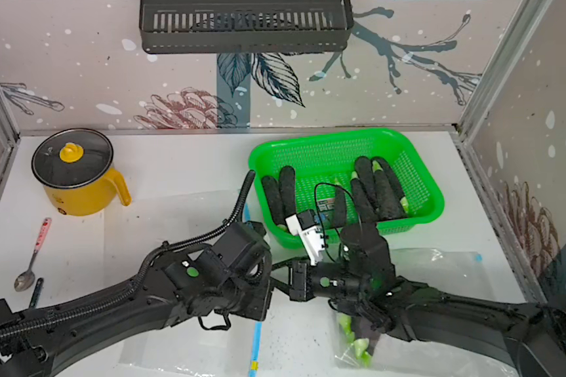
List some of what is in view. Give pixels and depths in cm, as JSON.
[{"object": "eggplant in basket", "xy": [393, 202], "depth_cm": 101.4}, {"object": "black hanging wire shelf", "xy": [210, 19], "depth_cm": 108.3}]
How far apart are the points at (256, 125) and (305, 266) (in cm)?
58.9
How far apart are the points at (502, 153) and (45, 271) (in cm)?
105.9
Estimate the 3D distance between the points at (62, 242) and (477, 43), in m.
1.024
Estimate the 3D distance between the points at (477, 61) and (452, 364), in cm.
69.4
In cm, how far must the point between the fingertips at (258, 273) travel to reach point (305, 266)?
11.3
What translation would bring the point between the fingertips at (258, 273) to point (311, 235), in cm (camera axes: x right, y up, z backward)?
8.6, 7.2, 3.9
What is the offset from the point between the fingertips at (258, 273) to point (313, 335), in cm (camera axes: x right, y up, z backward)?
10.9, -12.5, -4.9
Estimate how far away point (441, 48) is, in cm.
109.9
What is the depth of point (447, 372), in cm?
84.1
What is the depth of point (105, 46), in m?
1.085
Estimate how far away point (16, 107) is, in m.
1.221
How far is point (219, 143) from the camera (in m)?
1.254
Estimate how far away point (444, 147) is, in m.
1.237
